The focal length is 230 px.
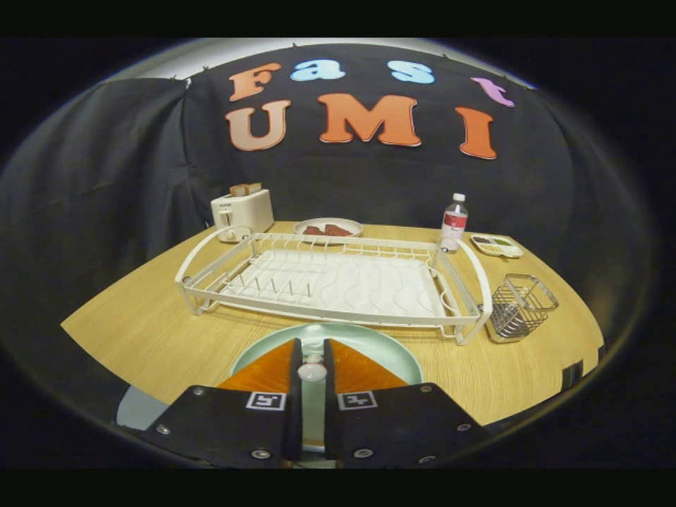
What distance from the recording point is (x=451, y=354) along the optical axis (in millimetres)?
247

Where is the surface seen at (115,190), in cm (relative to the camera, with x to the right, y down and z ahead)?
(-85.7, -30.9, 55.0)

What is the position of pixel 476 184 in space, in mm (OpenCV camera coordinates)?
(509, -284, 692)

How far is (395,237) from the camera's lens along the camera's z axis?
70.5 cm

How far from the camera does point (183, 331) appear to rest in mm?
254

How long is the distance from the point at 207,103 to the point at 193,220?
655 mm

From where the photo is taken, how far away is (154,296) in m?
0.326

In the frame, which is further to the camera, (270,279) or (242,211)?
(242,211)

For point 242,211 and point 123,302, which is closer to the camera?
point 123,302

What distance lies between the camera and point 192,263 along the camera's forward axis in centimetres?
47.1

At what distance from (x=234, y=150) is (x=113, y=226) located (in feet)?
2.050

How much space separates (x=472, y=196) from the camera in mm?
713

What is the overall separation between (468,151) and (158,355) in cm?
100.2

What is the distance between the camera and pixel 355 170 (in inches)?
29.71

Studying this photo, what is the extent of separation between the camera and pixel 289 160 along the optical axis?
2.549 ft

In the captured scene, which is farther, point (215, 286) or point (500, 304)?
point (215, 286)

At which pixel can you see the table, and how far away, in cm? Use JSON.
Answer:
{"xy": [165, 331], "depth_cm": 24.6}

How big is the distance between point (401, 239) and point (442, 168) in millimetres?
335
